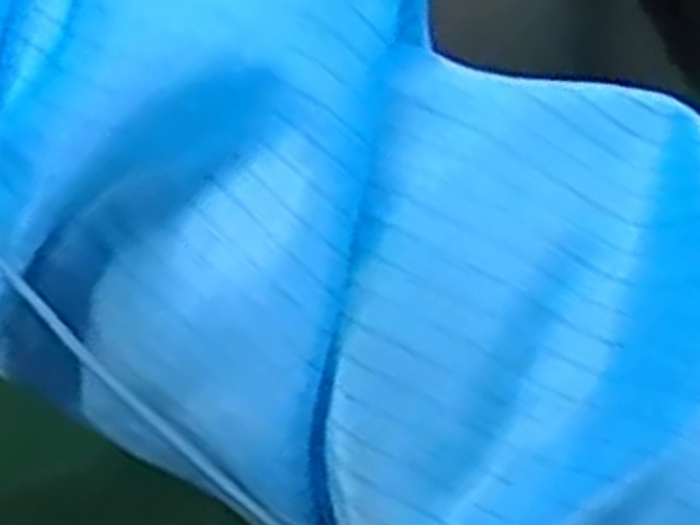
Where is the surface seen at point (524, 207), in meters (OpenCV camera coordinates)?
(0.029, -0.009, 0.223)

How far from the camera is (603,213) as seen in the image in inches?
8.97

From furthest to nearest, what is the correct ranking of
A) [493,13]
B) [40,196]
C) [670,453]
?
1. [493,13]
2. [40,196]
3. [670,453]

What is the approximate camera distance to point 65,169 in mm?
214

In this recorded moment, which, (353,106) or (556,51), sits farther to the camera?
(556,51)

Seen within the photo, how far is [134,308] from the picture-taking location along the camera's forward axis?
0.23 metres

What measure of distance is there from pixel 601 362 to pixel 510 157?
1.46 inches

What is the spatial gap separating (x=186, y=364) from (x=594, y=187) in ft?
0.24

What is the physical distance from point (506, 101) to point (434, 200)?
0.074 feet

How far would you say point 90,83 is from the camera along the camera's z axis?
0.21 meters

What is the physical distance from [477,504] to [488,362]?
23 millimetres

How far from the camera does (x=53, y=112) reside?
0.21 meters

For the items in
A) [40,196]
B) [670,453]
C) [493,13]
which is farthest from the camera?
[493,13]

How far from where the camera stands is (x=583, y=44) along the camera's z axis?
2.912 ft

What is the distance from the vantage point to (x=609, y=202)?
0.23 meters

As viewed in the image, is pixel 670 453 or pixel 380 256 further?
pixel 380 256

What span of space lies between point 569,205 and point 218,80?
0.205 ft

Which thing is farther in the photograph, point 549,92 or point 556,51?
point 556,51

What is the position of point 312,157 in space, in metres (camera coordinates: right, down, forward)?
(-0.006, -0.016, 0.209)

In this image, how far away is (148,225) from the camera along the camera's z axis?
22.3cm

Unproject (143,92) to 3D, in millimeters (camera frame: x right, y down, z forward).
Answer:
(-31, -25, 207)

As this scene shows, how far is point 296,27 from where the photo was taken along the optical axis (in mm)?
207

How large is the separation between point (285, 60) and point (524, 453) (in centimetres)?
7.2
